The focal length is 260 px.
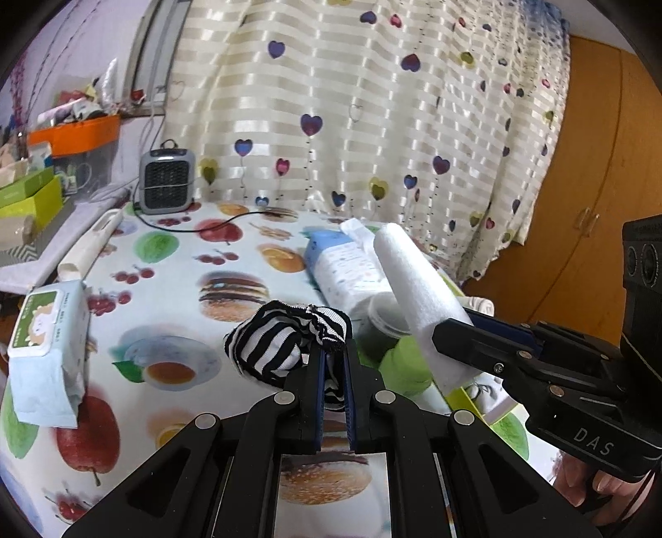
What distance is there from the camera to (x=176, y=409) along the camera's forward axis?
0.178 m

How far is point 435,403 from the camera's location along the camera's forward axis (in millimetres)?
259

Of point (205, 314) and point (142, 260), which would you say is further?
point (142, 260)

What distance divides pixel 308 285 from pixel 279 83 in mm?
510

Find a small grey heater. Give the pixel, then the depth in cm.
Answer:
(166, 181), 39.2 cm

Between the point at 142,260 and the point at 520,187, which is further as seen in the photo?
the point at 520,187

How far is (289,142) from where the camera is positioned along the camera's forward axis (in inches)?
23.61

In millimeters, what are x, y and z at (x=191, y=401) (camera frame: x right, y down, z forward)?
(-127, 110, 190)

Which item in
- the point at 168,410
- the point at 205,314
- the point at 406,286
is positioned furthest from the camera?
the point at 205,314

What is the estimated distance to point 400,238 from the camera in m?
0.139

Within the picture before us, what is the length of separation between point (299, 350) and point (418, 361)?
160 millimetres

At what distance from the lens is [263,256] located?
0.405m

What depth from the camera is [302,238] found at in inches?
19.46

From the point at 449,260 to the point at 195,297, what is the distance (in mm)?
991

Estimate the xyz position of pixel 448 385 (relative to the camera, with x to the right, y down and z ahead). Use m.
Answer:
(0.064, 0.056, 0.119)

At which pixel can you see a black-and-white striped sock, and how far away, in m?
[281,342], 0.111 m

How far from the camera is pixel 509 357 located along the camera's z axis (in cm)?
9.0

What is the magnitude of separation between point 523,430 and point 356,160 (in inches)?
28.83

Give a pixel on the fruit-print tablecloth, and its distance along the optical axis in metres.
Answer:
(173, 265), 0.325 metres

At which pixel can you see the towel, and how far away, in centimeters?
(418, 289), 12.7 centimeters

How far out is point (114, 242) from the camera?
319 millimetres
